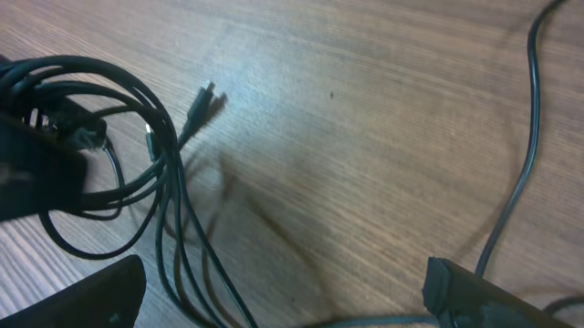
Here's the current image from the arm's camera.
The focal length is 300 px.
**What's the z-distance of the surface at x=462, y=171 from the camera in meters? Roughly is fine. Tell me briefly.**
Maybe 0.16 m.

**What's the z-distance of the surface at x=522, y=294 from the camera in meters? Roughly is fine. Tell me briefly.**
Maybe 0.14 m.

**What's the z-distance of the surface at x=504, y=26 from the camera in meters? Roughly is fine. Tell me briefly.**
Maybe 0.18 m.

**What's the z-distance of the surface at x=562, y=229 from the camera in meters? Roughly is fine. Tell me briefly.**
Maybe 0.14 m.

